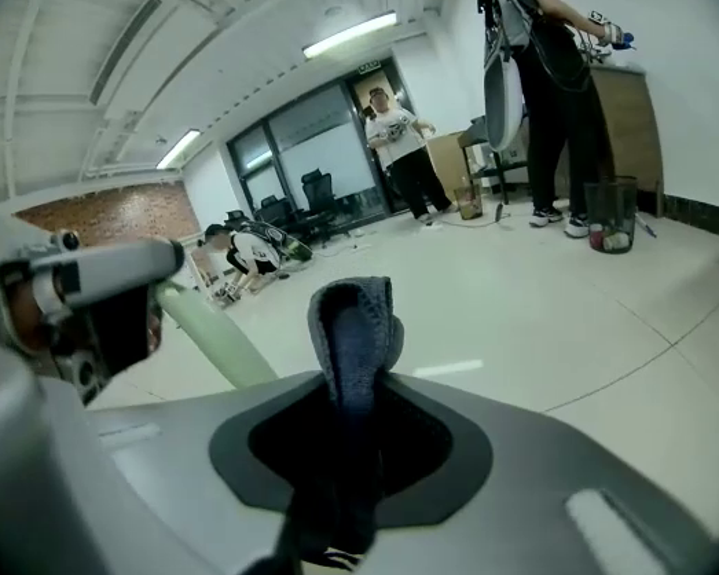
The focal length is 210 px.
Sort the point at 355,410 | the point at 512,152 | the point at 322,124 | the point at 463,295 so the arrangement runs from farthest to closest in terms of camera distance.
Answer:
the point at 322,124
the point at 512,152
the point at 463,295
the point at 355,410

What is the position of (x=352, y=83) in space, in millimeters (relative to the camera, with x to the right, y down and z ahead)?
(-114, -3487, 2610)

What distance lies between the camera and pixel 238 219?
8.763ft

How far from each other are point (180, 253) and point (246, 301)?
1602 mm

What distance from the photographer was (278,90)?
2.47m

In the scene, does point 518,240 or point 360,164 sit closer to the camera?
point 518,240

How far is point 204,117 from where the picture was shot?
2315 mm

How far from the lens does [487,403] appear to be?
6.6cm

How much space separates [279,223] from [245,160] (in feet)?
6.05

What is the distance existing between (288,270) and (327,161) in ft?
7.80

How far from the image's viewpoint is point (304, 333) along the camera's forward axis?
0.79m

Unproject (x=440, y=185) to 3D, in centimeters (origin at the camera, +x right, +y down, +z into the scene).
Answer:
(85.5, -106.3, 193.8)

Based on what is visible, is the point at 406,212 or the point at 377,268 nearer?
the point at 377,268

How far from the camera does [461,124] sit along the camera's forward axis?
7.486 feet

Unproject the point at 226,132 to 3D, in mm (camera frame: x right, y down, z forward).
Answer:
(-2638, -2994, 3008)

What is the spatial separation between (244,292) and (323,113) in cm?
330.6

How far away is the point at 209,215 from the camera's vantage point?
368.7 centimetres

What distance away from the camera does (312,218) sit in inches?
101.37

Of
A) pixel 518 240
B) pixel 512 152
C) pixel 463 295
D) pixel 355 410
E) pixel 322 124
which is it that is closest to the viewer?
pixel 355 410

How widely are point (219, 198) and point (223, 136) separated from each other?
1.29 metres

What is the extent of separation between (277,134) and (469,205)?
370.2 centimetres

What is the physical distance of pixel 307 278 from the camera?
152.0 centimetres
